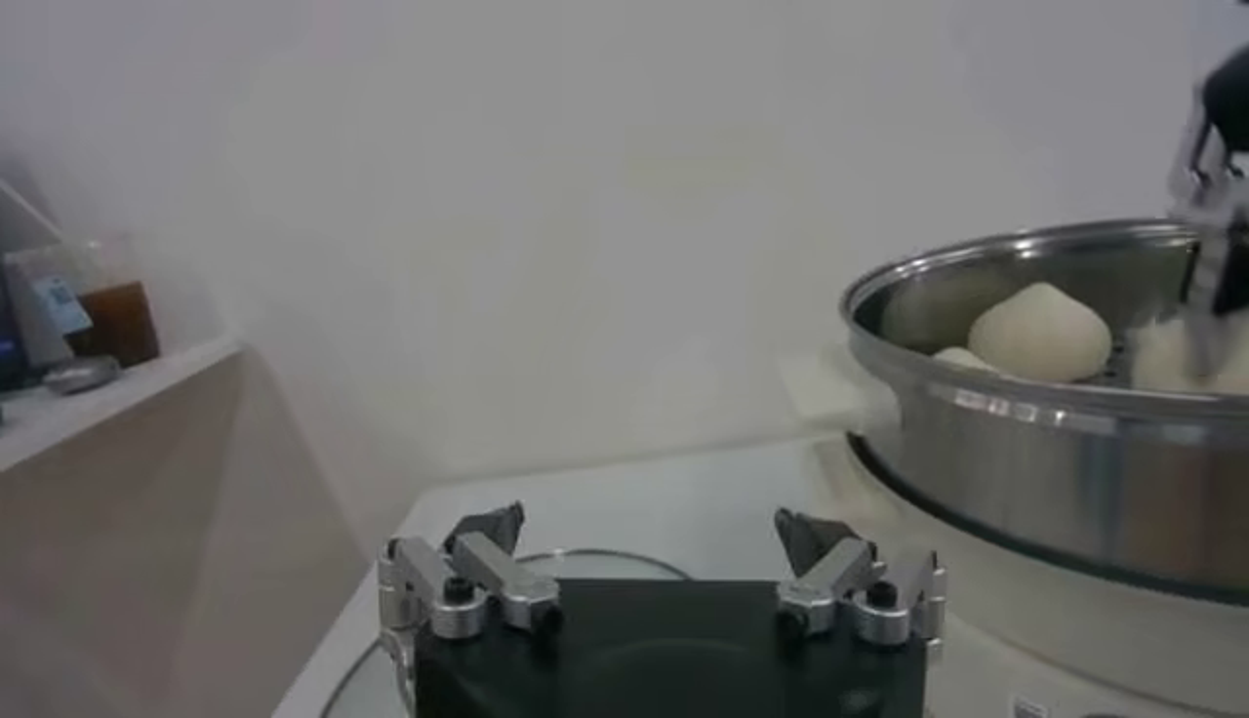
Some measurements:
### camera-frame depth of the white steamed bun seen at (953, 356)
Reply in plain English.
About 39.0 centimetres from the camera.

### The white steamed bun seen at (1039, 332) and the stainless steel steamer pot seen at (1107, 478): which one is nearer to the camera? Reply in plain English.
Should be the stainless steel steamer pot.

